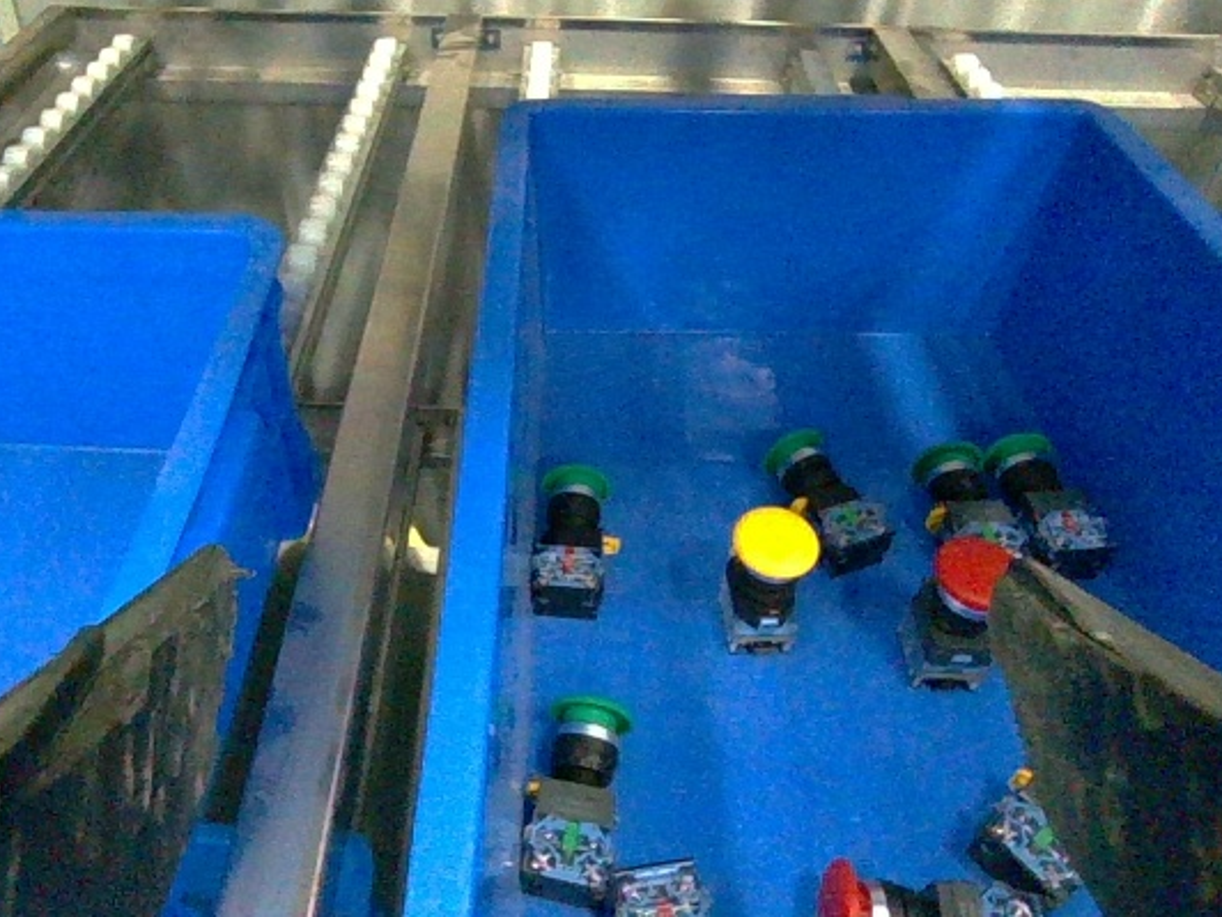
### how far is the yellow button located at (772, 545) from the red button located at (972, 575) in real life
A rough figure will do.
about 3 inches

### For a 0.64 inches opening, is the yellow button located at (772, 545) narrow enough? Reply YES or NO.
NO

